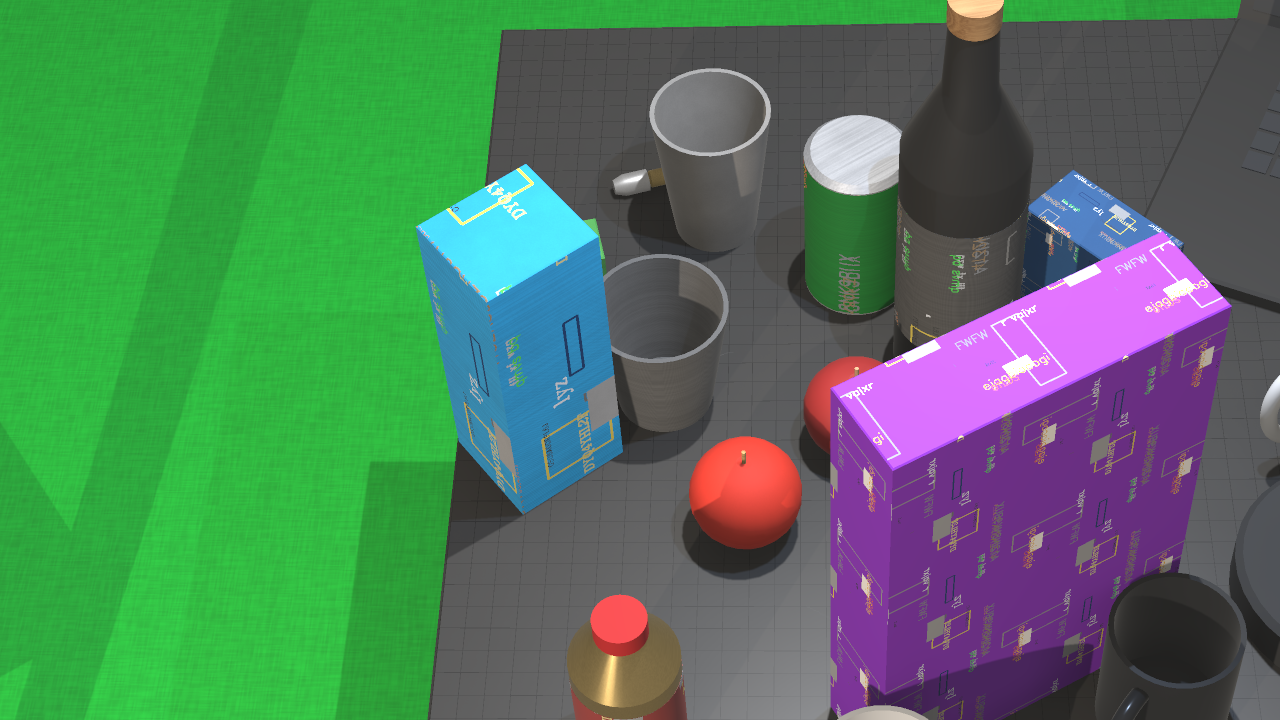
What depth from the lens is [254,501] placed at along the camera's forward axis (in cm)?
245.9

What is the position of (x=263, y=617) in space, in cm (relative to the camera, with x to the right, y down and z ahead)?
(-36.5, 25.0, 237.3)

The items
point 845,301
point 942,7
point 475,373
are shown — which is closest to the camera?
point 475,373

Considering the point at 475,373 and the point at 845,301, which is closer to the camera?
the point at 475,373

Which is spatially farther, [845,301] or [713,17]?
[713,17]

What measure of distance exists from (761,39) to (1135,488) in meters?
0.575

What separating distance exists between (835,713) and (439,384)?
1.212 m

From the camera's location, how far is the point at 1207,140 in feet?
5.306

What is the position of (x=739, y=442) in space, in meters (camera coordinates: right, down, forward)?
(0.058, 0.048, 1.431)

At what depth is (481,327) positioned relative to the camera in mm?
1351

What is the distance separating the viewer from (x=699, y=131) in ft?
5.215

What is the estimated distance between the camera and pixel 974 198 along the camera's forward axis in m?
1.369

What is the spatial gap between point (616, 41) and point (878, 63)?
185 millimetres

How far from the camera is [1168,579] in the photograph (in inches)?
52.18

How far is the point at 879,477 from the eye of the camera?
3.744 feet

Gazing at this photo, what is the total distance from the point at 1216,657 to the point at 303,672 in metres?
1.176

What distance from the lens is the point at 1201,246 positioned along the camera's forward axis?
1.561m
